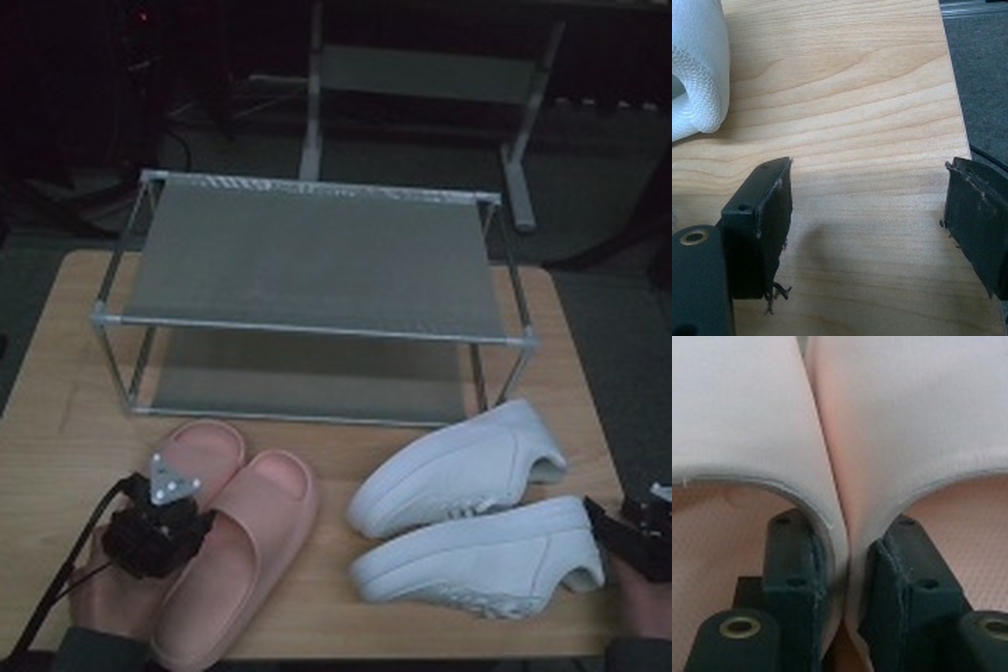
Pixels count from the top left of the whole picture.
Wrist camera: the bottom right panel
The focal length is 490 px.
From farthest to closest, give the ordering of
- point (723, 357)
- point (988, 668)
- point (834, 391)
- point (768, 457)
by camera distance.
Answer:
1. point (834, 391)
2. point (723, 357)
3. point (768, 457)
4. point (988, 668)

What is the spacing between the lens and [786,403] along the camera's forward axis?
0.115 metres

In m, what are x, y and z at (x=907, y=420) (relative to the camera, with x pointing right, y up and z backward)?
(0.014, 0.017, -0.108)

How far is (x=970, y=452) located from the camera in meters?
0.095

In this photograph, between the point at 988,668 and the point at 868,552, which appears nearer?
the point at 988,668

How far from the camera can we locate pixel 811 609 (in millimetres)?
77

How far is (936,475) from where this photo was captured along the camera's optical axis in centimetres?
9.4

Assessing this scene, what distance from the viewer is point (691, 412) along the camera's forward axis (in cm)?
9.6

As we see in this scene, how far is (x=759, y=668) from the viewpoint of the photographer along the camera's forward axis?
0.062 m

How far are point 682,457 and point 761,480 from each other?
0.049 ft

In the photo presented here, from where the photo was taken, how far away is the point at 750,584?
85mm

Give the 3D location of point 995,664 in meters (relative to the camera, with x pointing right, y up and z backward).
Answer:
(0.020, -0.021, -0.065)

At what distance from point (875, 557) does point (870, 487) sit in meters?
0.015

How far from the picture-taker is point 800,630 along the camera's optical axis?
0.253ft

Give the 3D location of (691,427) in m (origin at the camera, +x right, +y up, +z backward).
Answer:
(-0.029, 0.015, -0.093)

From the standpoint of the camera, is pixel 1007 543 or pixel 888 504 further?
pixel 1007 543

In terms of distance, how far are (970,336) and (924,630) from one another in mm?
87

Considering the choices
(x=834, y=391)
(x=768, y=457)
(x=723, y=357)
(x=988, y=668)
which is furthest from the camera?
(x=834, y=391)

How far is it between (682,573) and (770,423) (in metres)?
0.065

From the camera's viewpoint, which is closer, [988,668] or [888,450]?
[988,668]

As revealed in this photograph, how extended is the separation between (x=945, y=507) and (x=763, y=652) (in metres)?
0.115

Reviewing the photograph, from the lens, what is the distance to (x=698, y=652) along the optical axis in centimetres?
6.4

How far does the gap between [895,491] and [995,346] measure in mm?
56
